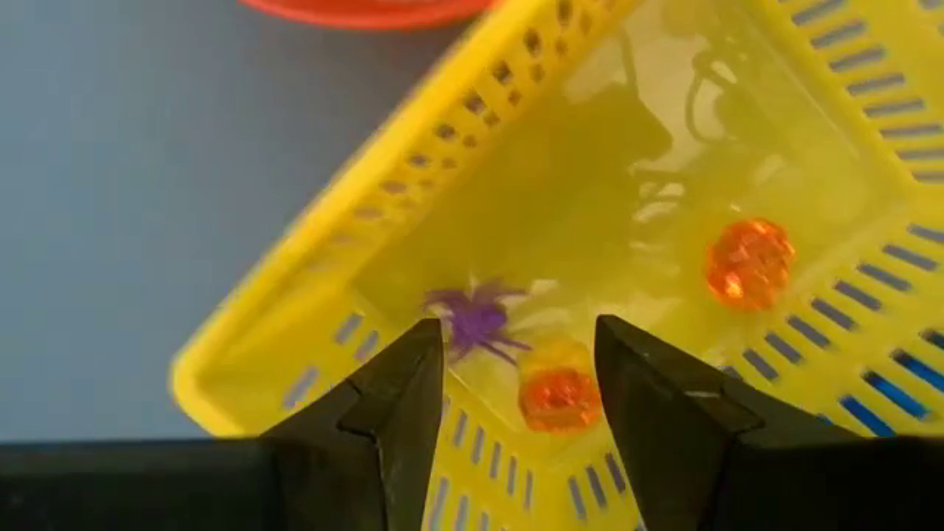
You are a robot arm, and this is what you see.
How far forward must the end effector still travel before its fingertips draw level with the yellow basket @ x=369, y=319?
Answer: About 26 millimeters.
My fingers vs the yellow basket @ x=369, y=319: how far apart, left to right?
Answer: Left: 39 millimeters.
